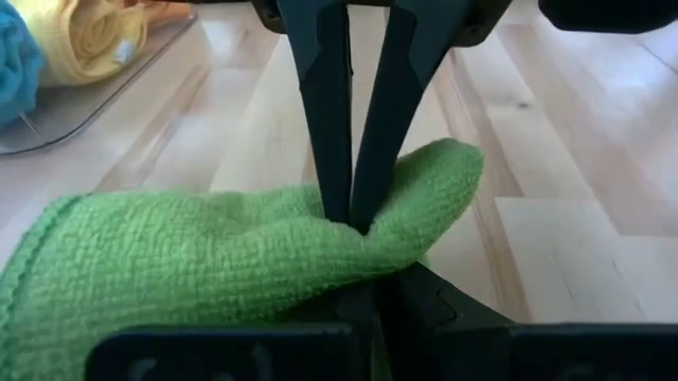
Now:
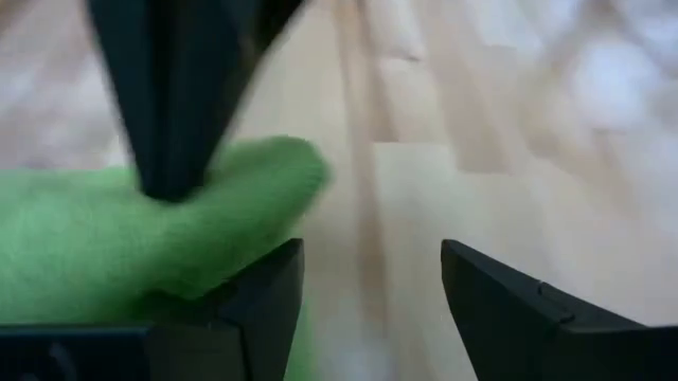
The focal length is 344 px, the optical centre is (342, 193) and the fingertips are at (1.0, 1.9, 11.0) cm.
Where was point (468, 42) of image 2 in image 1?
[583, 86]
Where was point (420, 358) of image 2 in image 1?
out of view
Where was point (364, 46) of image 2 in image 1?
[465, 94]
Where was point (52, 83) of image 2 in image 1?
[156, 134]
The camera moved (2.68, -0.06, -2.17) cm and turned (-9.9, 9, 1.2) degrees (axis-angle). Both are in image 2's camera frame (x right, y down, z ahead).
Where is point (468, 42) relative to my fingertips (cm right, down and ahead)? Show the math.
Same point in image 1: (583, 86)
Lens distortion: small
Corrected for the turn = (583, 86) rotated by (9.9, -9, -1.2) degrees = (520, 26)
Parallax in x = 520 - 468 = 52 px
Pixels from centre = 520 - 342 = 178 px
Depth = (focal length × move right - pixels from centre × move ahead) / parallax = (344 × 2.68 - 178 × (-2.17)) / 52 = (921.92 - (-386.26)) / 52 = 1308.18 / 52 = 25.2 cm
Right of the camera ≈ 9.4 cm
Down from the camera ≈ -11.1 cm
From the fingertips = (right, down, depth) - fingertips = (9.4, -11.1, 25.2) - (1.0, 1.9, 11.0) = (8.4, -13.0, 14.2) cm
Would the fingertips close on that exact spot? no
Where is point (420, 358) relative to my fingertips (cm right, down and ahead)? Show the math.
Same point in image 1: out of view, so can't triangulate
Depth by eye ≈ 12.7 cm
Right of the camera = (x - centre x) × depth / focal length = (420 - 342) × 12.7 / 344 = 2.9 cm
Down from the camera = (y - centre y) × depth / focal length = (358 - 193) × 12.7 / 344 = 6.1 cm
From the fingertips = (right, down, depth) - fingertips = (2.9, 6.1, 12.7) - (1.0, 1.9, 11.0) = (1.9, 4.2, 1.7) cm
Would the fingertips close on that exact spot? no
